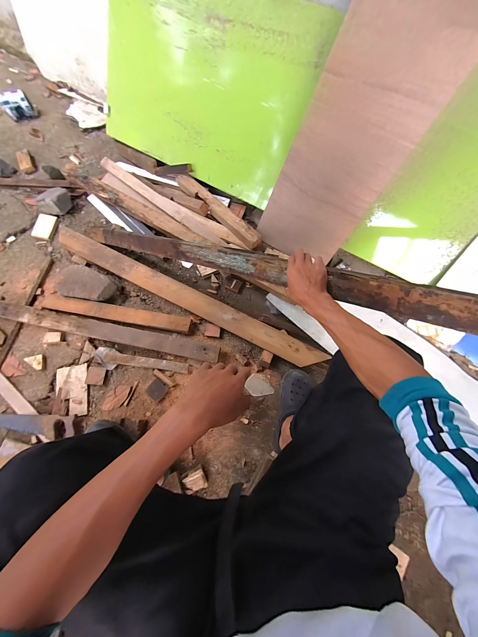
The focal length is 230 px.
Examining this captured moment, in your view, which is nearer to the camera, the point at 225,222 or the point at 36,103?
the point at 225,222

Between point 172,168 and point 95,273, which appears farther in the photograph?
point 172,168

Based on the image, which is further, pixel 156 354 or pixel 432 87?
pixel 156 354

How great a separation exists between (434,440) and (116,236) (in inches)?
41.62

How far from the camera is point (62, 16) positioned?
121.2 cm

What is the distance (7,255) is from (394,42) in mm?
1504

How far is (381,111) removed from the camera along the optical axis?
2.074 ft

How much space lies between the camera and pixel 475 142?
672mm

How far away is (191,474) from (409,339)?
0.883 meters

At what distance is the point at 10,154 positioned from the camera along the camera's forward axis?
1.250 m

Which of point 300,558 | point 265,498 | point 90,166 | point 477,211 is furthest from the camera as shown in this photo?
point 90,166

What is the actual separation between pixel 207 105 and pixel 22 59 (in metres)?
1.659

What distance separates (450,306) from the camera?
392 millimetres

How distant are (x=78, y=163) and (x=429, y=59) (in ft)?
4.803

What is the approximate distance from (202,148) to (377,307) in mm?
986

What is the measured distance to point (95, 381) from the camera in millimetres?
839

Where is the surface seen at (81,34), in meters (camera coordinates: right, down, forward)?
(-0.835, -1.504, 1.236)

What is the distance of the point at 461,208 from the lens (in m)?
0.750

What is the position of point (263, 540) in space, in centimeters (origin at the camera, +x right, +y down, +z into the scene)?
(3.8, 34.9, 36.6)

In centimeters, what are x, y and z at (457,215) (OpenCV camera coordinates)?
(71.0, -33.6, 76.1)

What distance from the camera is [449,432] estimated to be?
0.806 feet

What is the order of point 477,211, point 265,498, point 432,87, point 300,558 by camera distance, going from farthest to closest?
point 477,211
point 432,87
point 265,498
point 300,558

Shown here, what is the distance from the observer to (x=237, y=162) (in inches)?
38.51
